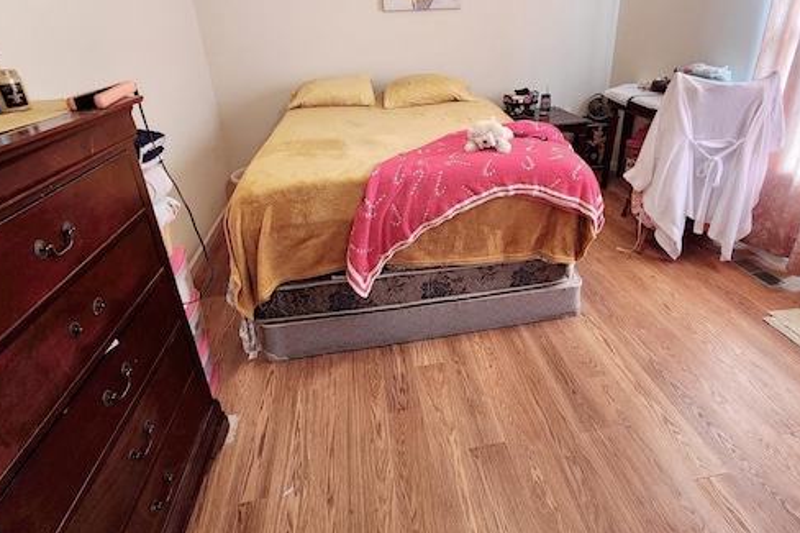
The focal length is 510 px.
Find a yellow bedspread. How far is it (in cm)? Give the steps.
Pixel: (333, 184)
Edge pixels: (231, 200), (592, 227)
Span in pixels = √((592 − 231)² + (227 − 200)²) = 362 px
True span ≈ 145.6 cm
Distance from the camera = focal length × true span ÷ span in pixels = 510 × 145.6 ÷ 362 = 205.1 cm
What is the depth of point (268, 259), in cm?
190.8
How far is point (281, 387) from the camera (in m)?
1.96
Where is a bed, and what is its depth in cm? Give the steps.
Pixel: (418, 266)
Edge pixels: (225, 230), (602, 220)
Span in pixels = √((602 − 225)² + (230 − 220)²) = 377 px
True span ≈ 154.5 cm
Distance from the camera = focal length × true span ÷ span in pixels = 510 × 154.5 ÷ 377 = 209.0 cm
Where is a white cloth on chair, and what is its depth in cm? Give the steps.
Pixel: (709, 158)
Edge pixels: (666, 251), (743, 82)
Span in pixels = √((743 − 666)² + (251 − 82)²) = 186 px
True span ≈ 86.9 cm
Distance from the camera = focal length × true span ÷ span in pixels = 510 × 86.9 ÷ 186 = 238.3 cm
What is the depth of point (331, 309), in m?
2.05
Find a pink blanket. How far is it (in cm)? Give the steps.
Pixel: (464, 189)
Edge pixels: (353, 225), (579, 156)
Span in pixels = √((579 − 353)² + (225 − 156)²) = 236 px
True span ≈ 92.5 cm
Distance from the camera = focal length × true span ÷ span in pixels = 510 × 92.5 ÷ 236 = 199.9 cm
